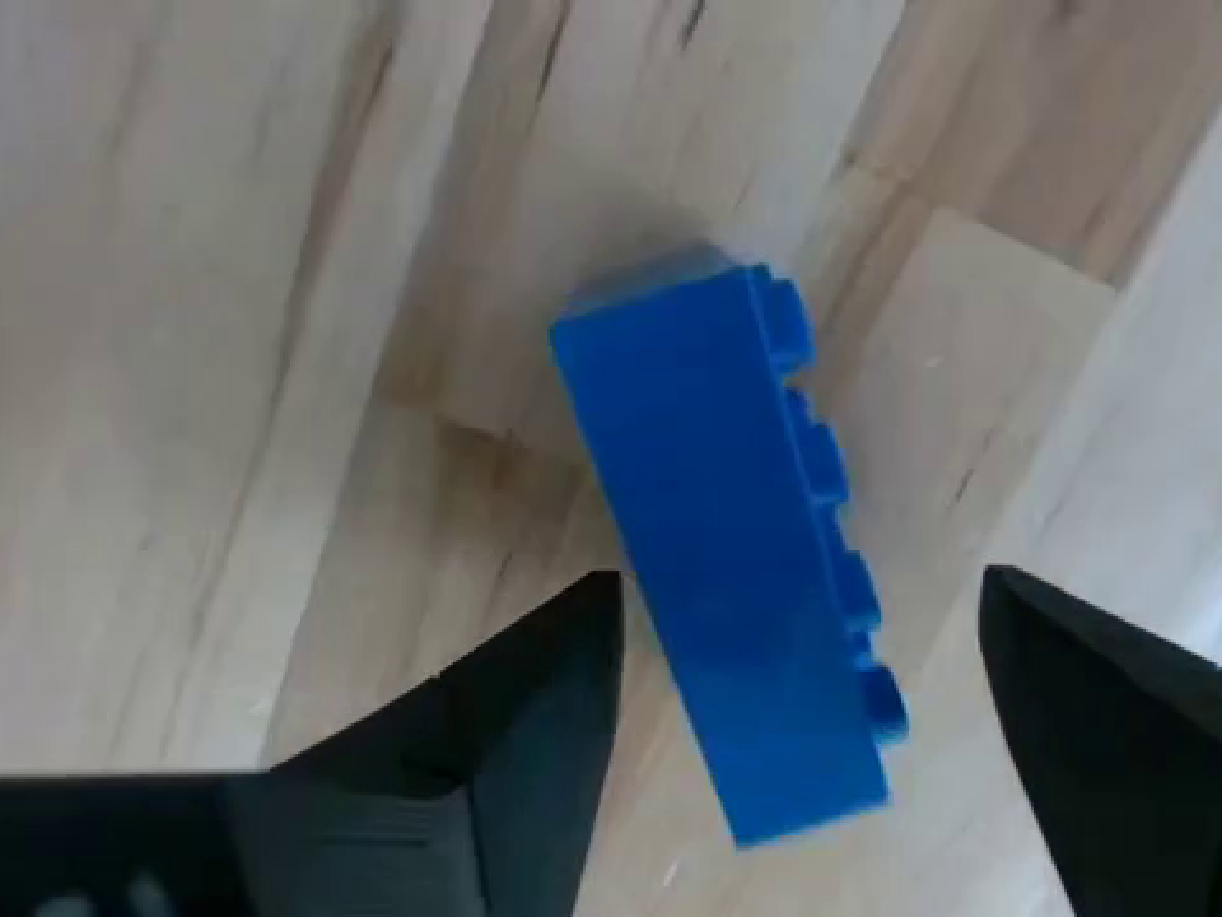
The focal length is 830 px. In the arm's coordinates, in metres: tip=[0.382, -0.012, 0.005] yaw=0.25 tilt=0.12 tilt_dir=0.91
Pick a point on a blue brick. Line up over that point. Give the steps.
Blue brick: at (724, 546)
Where the gripper would land: (813, 598)
Gap right in the picture ≈ -0.013 m
Gap up in the picture ≈ 0.014 m
Picture right, in the arm's axes = (cos(yaw), sin(yaw)) = (cos(0.25), sin(0.25)) = (0.969, 0.247)
Picture up, in the arm's axes = (-sin(yaw), cos(yaw)) = (-0.247, 0.969)
Move = gap right * picture right + gap up * picture up = -0.013 * (0.969, 0.247) + 0.014 * (-0.247, 0.969) = (-0.016, 0.010) m
Goal = tip + move = (0.382, -0.012) + (-0.016, 0.010) = (0.366, -0.002) m
Distance to move = sqrt((-0.016)^2 + 0.010^2) = 0.019 m
Lined up before the move (within 0.02 m)? 0.019 < 0.02, so yes
